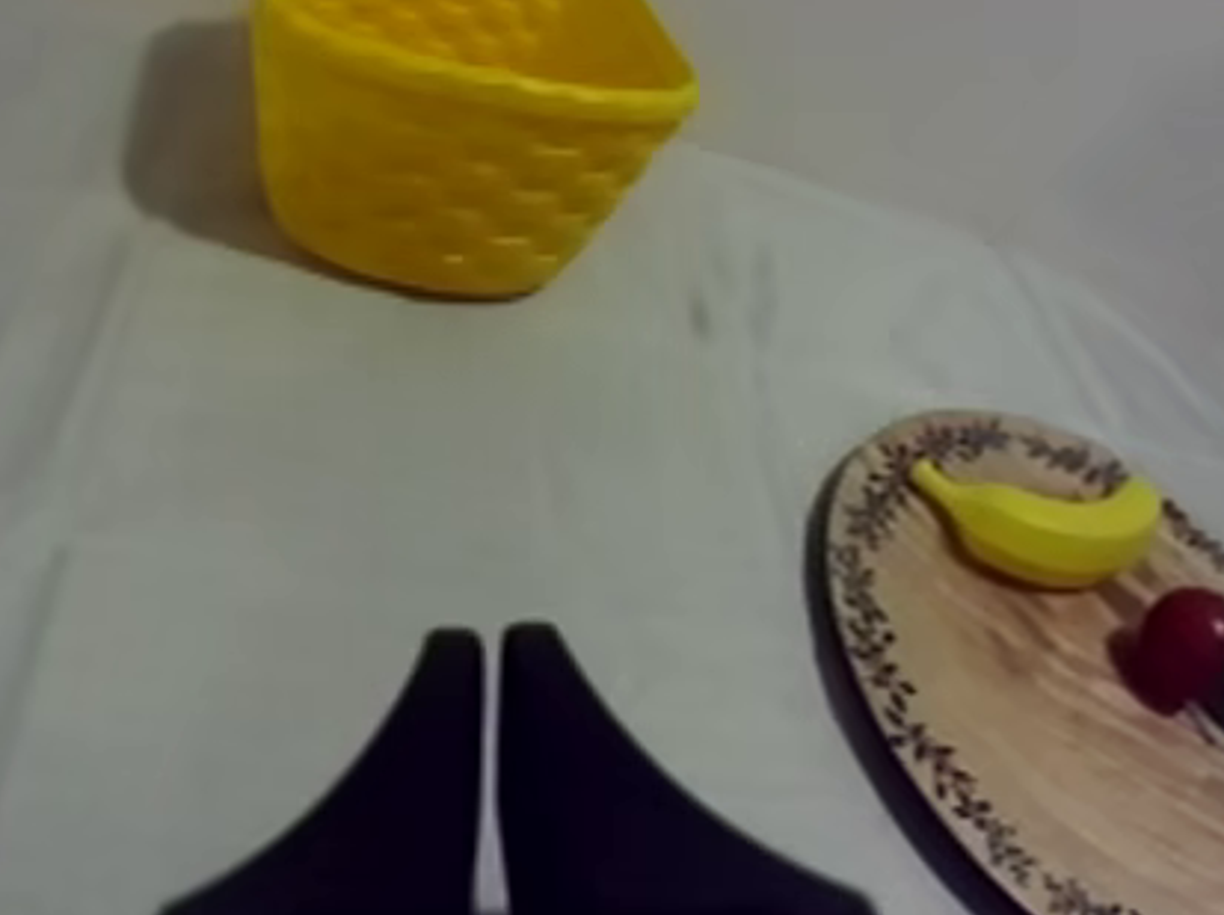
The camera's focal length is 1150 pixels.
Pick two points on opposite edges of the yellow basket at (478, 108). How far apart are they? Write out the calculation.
Real span ≈ 16.8 cm
Edges: (255, 53), (660, 143)
Span in the image = √((660 − 255)² + (143 − 53)²) = 415 px
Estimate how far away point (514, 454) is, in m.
0.437
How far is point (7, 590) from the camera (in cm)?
32.4
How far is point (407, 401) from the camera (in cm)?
44.2
